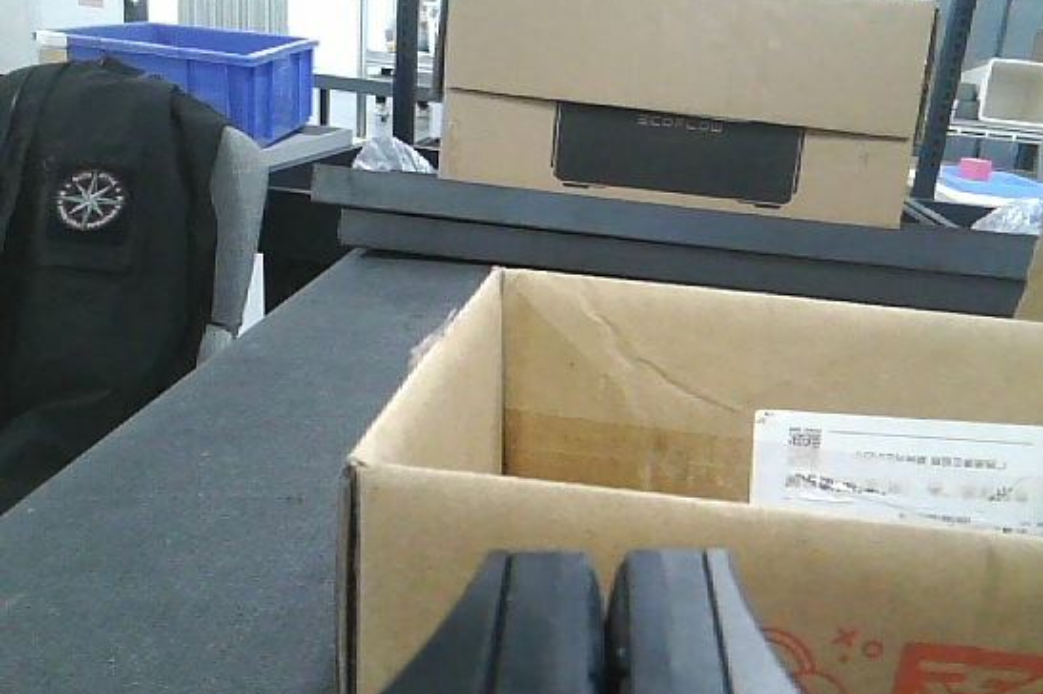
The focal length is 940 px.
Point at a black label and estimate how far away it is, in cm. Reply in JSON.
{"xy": [677, 153], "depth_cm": 96.1}
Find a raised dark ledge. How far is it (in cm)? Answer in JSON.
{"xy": [668, 237], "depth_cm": 93.9}
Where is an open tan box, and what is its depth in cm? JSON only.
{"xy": [858, 580], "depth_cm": 19.0}
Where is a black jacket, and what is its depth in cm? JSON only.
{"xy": [96, 254], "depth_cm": 104.2}
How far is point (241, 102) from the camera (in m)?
1.480
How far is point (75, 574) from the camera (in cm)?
41.1
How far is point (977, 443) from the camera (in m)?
0.321
